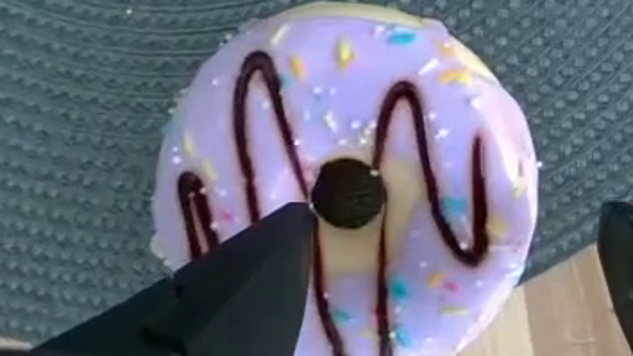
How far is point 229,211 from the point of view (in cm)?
13.1

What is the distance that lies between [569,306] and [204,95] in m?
0.113

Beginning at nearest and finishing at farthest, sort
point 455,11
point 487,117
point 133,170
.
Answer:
point 487,117 → point 455,11 → point 133,170

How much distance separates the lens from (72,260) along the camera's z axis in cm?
17.3

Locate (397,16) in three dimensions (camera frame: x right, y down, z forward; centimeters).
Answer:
(1.8, -3.5, 12.4)

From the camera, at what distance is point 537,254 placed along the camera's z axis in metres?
0.153

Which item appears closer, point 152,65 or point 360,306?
point 360,306

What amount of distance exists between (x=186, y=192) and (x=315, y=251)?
0.031 m

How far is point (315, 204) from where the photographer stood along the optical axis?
0.129 m

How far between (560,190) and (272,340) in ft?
0.311

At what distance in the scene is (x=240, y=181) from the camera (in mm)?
129

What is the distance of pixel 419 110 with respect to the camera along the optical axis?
119mm

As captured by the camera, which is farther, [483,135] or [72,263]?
[72,263]

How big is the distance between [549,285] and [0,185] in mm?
153

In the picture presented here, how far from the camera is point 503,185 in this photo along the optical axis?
11.9 centimetres

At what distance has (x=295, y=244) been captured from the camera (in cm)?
9.5

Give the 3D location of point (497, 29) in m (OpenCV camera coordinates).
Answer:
(0.047, -0.038, 0.142)
